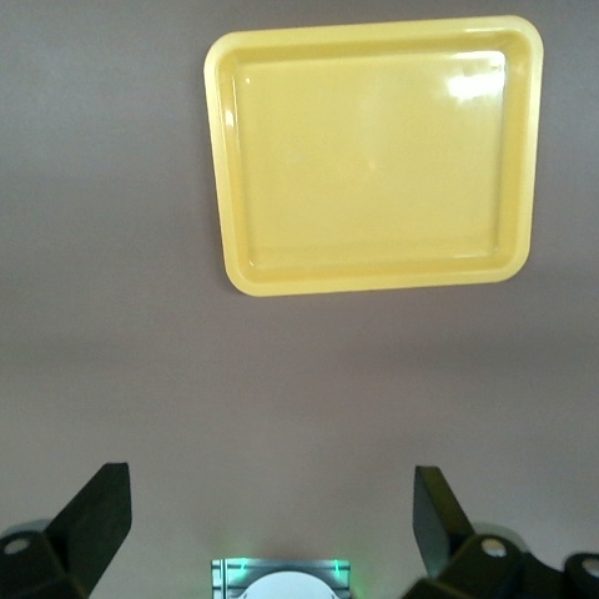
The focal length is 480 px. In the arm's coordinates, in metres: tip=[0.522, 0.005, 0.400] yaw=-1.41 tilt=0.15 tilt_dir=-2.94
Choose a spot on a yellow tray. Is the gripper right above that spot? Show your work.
Yellow tray: pixel (374, 152)
Going straight down, the gripper lands at: (293, 260)
Offset right in the picture ≈ 0.090 m
Offset up in the picture ≈ 0.118 m
Picture right, in the arm's axes = (cos(yaw), sin(yaw)) = (cos(-1.41), sin(-1.41)) = (0.160, -0.987)
Picture up, in the arm's axes = (-sin(yaw), cos(yaw)) = (0.987, 0.160)
Move = offset right × picture right + offset up × picture up = 0.090 × (0.160, -0.987) + 0.118 × (0.987, 0.160) = (0.131, -0.070) m
Target = tip + move = (0.522, 0.005) + (0.131, -0.070) = (0.653, -0.065) m
Length of the move = √(0.131² + (-0.070)²) = 0.149 m
Lined up (within 0.02 m)? 0.149 ≥ 0.02, so no
